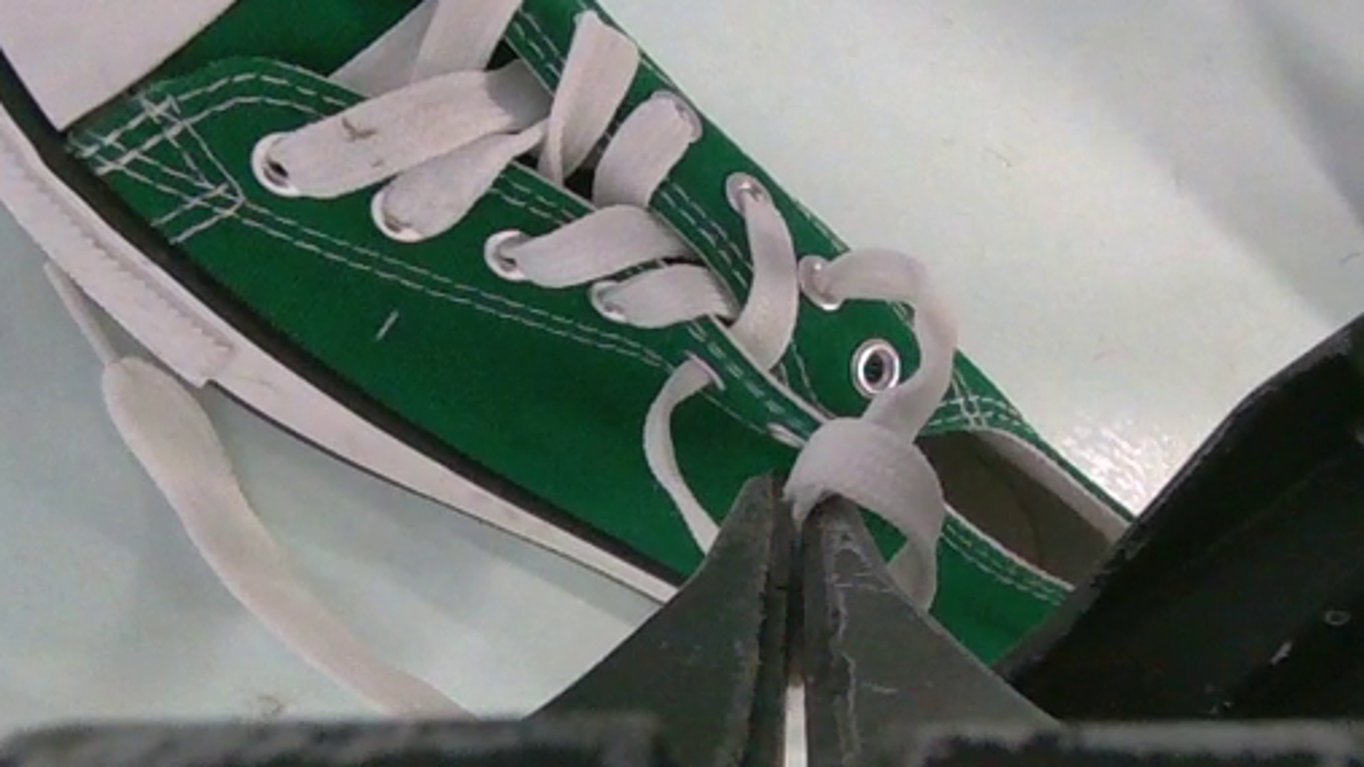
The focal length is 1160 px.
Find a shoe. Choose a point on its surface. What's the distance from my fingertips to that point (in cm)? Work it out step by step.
Where the fingertips would meet: pixel (799, 506), depth ~ 14.9 cm
Shoe: pixel (321, 130), depth ~ 15.6 cm
Forward = object depth - fingertip depth = 15.6 - 14.9 = 0.7 cm
Right of the fingertips ~ -6.5 cm
Down from the fingertips ~ -5.0 cm
Total distance = sqrt(forward**2 + right**2 + down**2) = sqrt(0.7**2 + (-6.5)**2 + (-5.0)**2) = 8.2 cm
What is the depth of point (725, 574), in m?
0.11
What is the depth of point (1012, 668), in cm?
14.7
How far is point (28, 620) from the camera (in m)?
0.17
